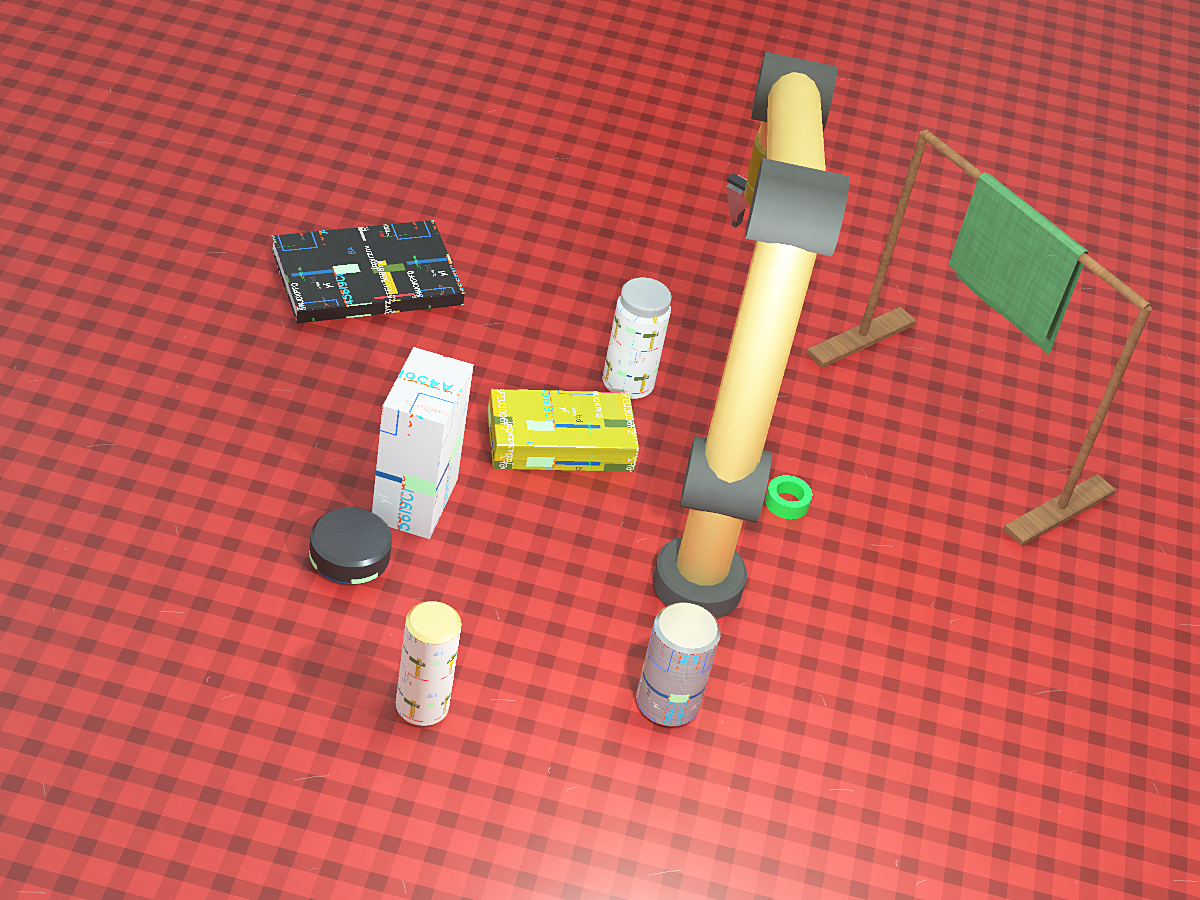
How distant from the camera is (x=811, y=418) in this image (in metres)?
2.495

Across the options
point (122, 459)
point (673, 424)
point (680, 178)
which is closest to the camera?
point (122, 459)

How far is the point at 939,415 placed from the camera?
253.1 cm

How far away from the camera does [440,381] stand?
2193 mm

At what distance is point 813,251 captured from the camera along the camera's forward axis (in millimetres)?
1924

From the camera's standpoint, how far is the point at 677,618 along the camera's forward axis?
81.83 inches

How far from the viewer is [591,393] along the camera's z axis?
7.920 feet

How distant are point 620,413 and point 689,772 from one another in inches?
18.58

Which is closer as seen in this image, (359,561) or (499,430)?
(359,561)

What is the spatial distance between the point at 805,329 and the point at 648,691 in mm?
661

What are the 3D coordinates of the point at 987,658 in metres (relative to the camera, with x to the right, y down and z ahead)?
(0.414, 0.223, 2.265)

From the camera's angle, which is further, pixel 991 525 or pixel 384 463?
pixel 991 525

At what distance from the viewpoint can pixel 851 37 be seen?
309.2cm

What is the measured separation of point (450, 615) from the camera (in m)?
2.023

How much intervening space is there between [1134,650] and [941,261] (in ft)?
2.142

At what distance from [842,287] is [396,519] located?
723 millimetres

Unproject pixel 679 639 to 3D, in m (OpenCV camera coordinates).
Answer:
(0.077, 0.184, 2.059)
